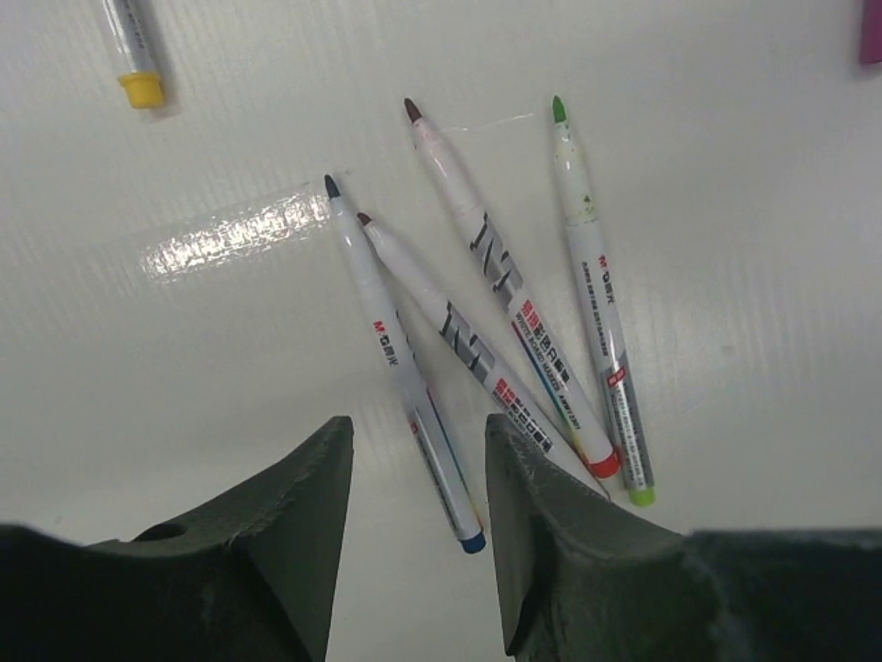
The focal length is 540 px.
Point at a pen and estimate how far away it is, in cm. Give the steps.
Location: (589, 258)
Edge pixels: (555, 97), (640, 505)
Span in the image = √((640 - 555)² + (505 - 97)²) = 417 px
Physical span ≈ 13.4 cm
Depth = focal length × physical span / span in the image = 540 × 13.4 / 417 = 17.4 cm
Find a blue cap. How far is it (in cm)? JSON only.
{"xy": [473, 545], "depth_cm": 19.0}
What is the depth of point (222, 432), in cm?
18.3
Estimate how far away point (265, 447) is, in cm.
18.5
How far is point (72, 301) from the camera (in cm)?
17.0
